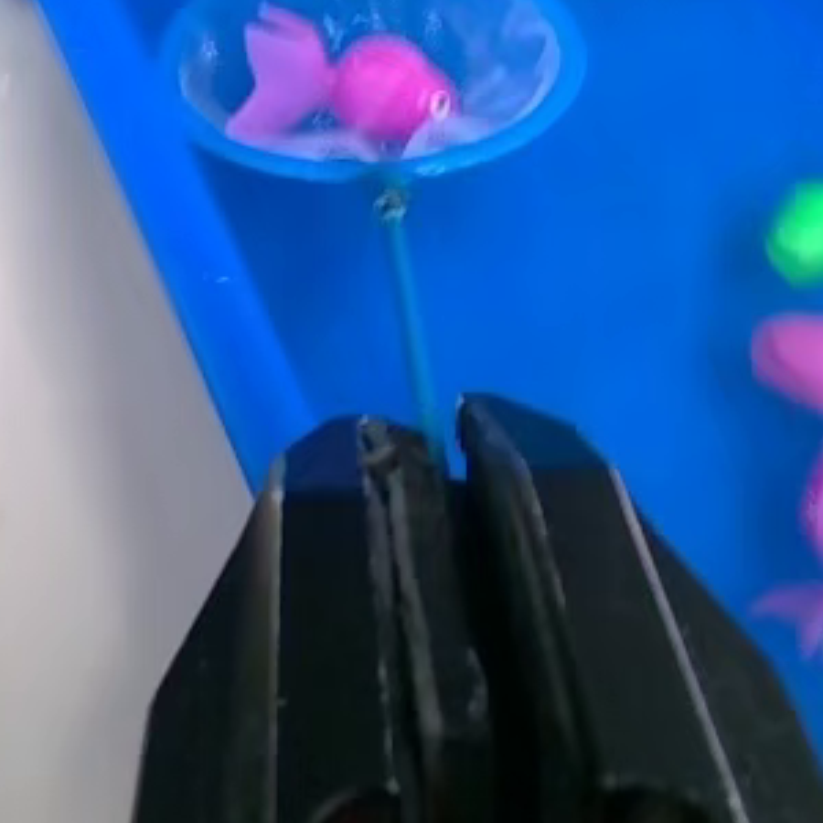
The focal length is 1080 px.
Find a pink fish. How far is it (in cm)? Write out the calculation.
Position in the image: (349, 83)
Opposite edges: (254, 73), (450, 112)
Size in the image = √((450 − 254)² + (112 − 73)²) = 200 px
True size ≈ 3.4 cm
Distance = focal length × true size ÷ size in the image = 1080 × 3.4 ÷ 200 = 18.4 cm
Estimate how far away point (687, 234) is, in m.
0.205
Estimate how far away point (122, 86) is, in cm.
15.5
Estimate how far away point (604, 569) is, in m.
0.066
